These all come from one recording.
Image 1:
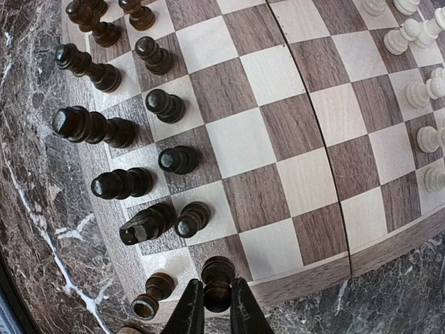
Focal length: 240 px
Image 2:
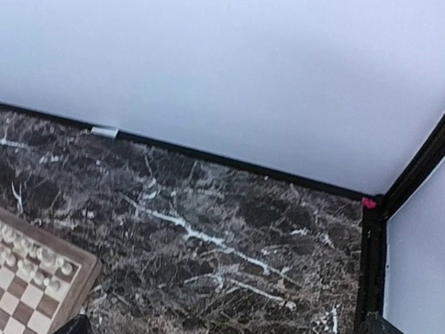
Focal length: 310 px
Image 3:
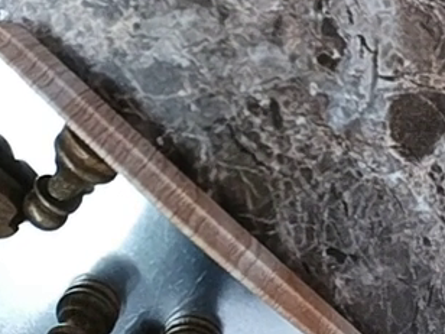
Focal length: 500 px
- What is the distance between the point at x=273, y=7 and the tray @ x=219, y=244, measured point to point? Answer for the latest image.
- about 51 millimeters
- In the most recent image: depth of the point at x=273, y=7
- about 101 millimeters
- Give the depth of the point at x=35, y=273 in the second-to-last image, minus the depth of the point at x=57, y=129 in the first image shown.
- 313 millimeters
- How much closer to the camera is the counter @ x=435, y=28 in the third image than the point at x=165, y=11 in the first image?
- 26 millimeters
